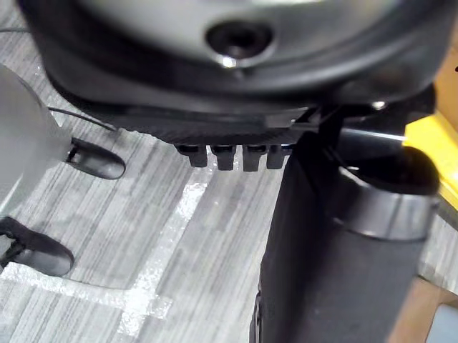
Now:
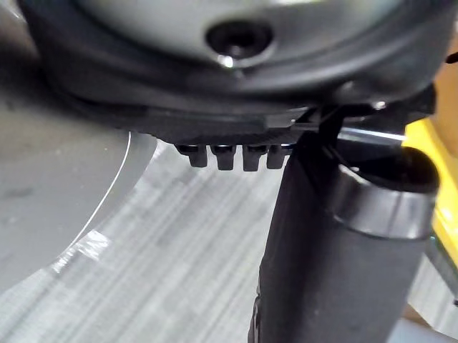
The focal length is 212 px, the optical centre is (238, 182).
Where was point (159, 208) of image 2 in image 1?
[203, 259]
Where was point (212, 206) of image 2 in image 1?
[246, 244]
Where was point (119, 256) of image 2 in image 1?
[180, 306]
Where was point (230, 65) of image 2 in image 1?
moved
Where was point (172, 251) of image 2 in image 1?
[221, 291]
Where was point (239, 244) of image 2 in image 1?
hidden
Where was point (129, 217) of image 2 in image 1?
[181, 273]
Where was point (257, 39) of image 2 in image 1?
on the gripper
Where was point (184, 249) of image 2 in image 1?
[231, 286]
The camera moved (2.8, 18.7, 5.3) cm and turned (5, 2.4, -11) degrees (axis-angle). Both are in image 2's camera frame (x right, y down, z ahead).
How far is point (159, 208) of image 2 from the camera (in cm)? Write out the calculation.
In image 1: (203, 259)
Lens distortion: small
With the camera's turn undone = (203, 259) rotated by (-5, -2.4, 11) degrees = (176, 272)
Shift in y = 272 - 208 = 64 px
Pixels from centre = 272 - 182 = 90 px
Depth = (focal length × move down - pixels from centre × move ahead) / shift = (212 × 18.7 - 90 × 5.3) / 64 = (3964.4 - 477) / 64 = 3487.4 / 64 = 54.5 cm
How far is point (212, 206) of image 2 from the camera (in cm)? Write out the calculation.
In image 1: (246, 244)
Lens distortion: small
With the camera's turn undone = (246, 244) rotated by (-5, -2.4, 11) degrees = (223, 264)
Shift in y = 264 - 206 = 58 px
Pixels from centre = 264 - 182 = 82 px
Depth = (focal length × move down - pixels from centre × move ahead) / shift = (212 × 18.7 - 82 × 5.3) / 58 = (3964.4 - 434.6) / 58 = 3529.8 / 58 = 60.9 cm
